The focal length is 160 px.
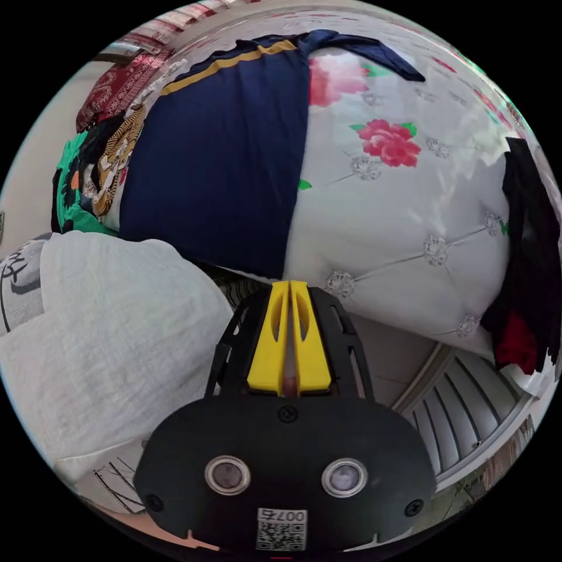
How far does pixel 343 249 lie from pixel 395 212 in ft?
0.241

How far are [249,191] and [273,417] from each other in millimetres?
224

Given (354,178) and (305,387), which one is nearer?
(305,387)

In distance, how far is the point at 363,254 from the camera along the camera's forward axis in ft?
0.528

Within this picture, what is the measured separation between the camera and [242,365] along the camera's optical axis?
0.065m

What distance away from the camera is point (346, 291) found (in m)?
0.180

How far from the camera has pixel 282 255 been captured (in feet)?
0.619

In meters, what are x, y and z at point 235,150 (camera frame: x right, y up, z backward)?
(-0.069, 0.201, -0.185)

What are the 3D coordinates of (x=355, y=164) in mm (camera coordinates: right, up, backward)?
(84, 141, -146)

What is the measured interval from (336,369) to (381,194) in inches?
7.07

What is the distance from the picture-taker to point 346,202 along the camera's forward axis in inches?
6.18

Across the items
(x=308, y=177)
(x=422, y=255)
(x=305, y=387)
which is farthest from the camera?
(x=308, y=177)

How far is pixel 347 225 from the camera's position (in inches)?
6.33

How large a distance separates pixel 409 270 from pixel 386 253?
0.111 feet

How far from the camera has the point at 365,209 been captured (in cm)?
15.2

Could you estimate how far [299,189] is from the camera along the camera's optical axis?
17.1 centimetres

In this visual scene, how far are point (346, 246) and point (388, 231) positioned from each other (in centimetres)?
4.9

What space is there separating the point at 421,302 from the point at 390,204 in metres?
0.117

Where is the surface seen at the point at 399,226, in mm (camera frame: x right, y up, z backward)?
(125, 66, -142)

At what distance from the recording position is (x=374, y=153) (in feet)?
0.446

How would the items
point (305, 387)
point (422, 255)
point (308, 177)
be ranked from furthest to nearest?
point (308, 177), point (422, 255), point (305, 387)

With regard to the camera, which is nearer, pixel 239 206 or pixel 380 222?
pixel 380 222

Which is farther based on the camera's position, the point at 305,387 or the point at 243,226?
the point at 243,226
